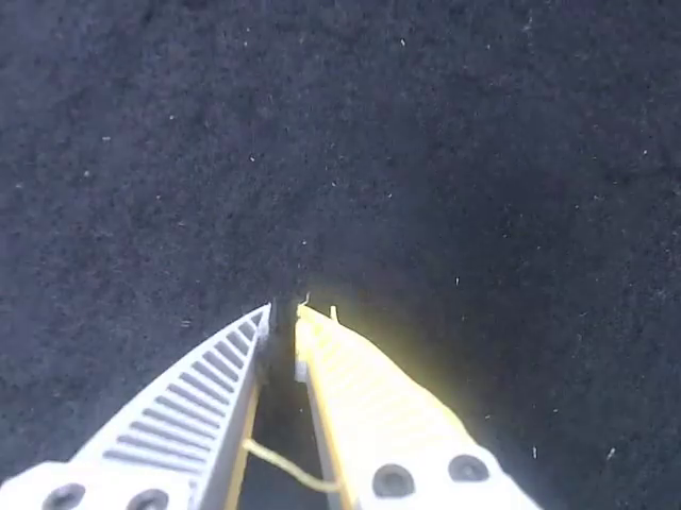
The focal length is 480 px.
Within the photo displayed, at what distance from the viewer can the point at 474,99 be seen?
0.16 metres

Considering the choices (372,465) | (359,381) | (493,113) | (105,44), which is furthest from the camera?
(493,113)

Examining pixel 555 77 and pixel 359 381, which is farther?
pixel 555 77

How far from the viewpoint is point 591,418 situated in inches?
6.20

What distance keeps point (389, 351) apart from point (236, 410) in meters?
0.06

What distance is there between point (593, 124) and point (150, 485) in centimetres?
16.7

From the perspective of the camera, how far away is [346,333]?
0.12m

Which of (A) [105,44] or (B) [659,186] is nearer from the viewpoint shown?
(A) [105,44]

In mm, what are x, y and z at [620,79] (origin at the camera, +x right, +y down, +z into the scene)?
(101, -59, 168)

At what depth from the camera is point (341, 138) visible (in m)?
0.15

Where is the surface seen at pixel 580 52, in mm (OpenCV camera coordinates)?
(86, -67, 166)

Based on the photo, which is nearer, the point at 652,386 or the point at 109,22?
the point at 109,22

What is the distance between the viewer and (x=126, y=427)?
88 millimetres

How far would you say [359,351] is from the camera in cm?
11.1

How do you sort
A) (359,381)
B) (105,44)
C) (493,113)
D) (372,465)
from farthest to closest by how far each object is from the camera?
(493,113)
(105,44)
(359,381)
(372,465)

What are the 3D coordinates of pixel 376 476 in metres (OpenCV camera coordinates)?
(0.007, 0.036, 0.076)

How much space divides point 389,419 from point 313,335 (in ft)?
0.11

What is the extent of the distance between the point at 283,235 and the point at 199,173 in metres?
0.03

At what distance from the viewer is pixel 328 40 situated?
0.490 ft

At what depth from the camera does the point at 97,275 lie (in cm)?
13.3

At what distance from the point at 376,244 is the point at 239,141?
5.1cm

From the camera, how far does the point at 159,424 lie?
0.09 metres

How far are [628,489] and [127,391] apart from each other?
0.529 feet
